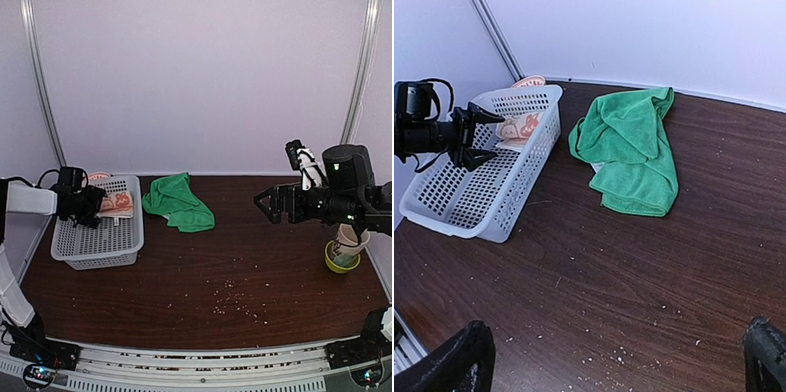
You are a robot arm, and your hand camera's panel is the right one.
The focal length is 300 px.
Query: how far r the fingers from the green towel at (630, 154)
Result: 43.3 cm.
